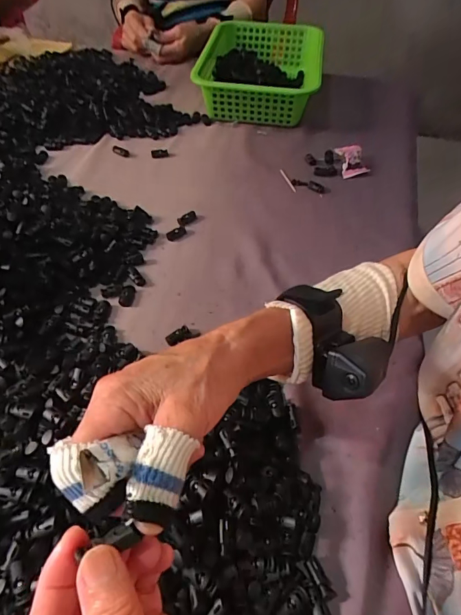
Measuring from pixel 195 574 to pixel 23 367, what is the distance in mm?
246

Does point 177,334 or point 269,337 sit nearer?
point 269,337

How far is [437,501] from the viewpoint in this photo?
31.7cm

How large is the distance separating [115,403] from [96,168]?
1.754ft

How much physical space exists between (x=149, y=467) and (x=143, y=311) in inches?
12.03

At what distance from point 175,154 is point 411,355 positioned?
49.3cm

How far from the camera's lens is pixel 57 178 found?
2.041 ft

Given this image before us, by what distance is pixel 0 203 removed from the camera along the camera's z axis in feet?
1.60

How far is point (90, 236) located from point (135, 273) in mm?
74

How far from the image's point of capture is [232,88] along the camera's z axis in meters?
0.68

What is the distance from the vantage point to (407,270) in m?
0.34

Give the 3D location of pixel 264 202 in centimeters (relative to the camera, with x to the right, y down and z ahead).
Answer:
(5.2, -15.9, 61.5)

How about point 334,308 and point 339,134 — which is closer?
point 334,308

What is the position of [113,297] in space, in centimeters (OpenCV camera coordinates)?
(-14.1, -1.2, 48.8)

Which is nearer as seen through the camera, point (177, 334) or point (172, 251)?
point (177, 334)

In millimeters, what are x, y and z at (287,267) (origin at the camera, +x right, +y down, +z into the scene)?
(75, -51, 530)

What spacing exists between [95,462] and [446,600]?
25.7cm

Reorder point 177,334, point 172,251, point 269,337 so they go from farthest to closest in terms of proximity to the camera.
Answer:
point 172,251 → point 177,334 → point 269,337

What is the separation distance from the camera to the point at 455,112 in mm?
1476

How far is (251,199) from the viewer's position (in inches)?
24.24

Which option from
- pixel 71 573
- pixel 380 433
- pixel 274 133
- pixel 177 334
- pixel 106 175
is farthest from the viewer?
pixel 274 133

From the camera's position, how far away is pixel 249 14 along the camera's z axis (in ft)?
3.49

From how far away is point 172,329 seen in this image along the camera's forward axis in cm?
46.3
